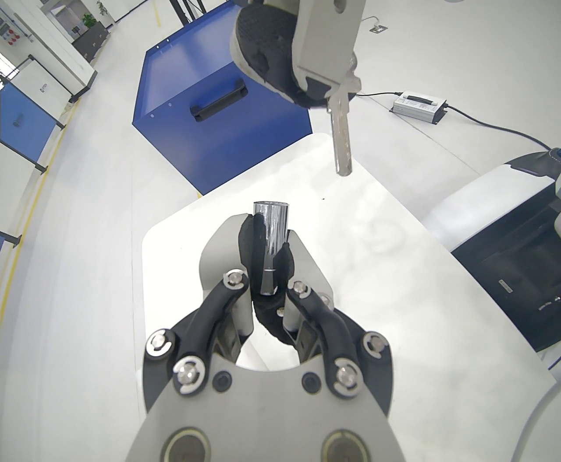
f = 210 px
Work out how long the grey power box is. Reply in plain English.
From one end to the other, the grey power box is roughly 28.5 cm.
Depth of the grey power box from the viewer? Reply in plain English.
The grey power box lies at roughly 115.5 cm from the camera.
Identify whichever of the blue cabinet and the lock lies farther from the camera. Reply in plain English.
Comparing how far the blue cabinet and the lock are from the camera, the farther is the blue cabinet.
What depth does the camera see the silver key at? Reply in plain English.
Looking through the camera, the silver key is about 9.1 cm away.
